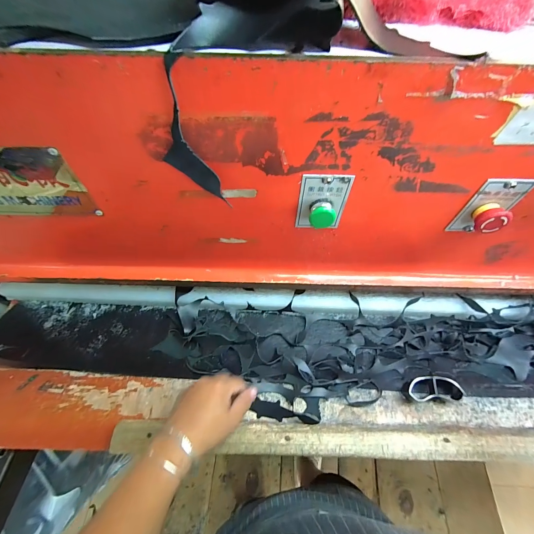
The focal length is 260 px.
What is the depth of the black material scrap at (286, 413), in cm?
41.7
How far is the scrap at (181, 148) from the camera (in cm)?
26.4
